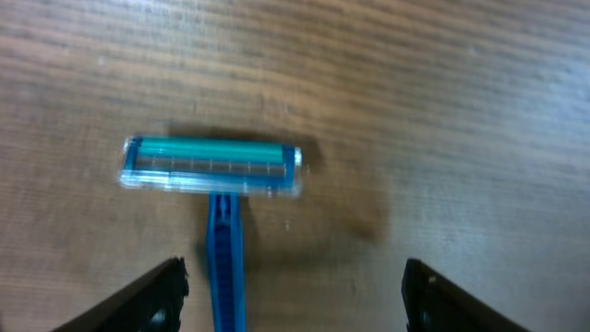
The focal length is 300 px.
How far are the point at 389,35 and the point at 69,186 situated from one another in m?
0.10

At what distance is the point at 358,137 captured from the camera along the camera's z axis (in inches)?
3.48

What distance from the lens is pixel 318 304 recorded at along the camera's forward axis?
0.12 m

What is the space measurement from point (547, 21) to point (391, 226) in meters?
0.07

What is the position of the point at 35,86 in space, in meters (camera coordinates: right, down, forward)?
(-0.070, -0.021, 0.081)

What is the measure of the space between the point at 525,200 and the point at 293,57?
0.09m

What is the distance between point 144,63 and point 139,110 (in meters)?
0.01

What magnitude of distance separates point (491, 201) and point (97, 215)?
0.13m

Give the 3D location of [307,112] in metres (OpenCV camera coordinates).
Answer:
(0.003, -0.015, 0.085)

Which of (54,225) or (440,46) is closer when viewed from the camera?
(440,46)

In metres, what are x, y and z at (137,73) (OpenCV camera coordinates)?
(-0.042, -0.025, 0.080)

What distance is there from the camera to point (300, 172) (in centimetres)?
9.3

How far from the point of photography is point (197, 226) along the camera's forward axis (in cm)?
10.2

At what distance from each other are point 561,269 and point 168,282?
0.14 meters

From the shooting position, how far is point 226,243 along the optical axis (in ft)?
0.32

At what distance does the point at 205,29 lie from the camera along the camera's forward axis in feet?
0.25

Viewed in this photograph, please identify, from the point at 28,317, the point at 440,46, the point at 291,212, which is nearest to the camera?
the point at 440,46

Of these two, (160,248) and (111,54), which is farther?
(160,248)

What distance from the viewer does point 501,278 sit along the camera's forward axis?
0.11 m

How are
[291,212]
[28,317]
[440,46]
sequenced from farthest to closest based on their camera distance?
1. [28,317]
2. [291,212]
3. [440,46]

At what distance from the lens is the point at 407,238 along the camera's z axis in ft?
0.34

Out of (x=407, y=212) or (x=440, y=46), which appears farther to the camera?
(x=407, y=212)

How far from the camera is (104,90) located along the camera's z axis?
8.2cm
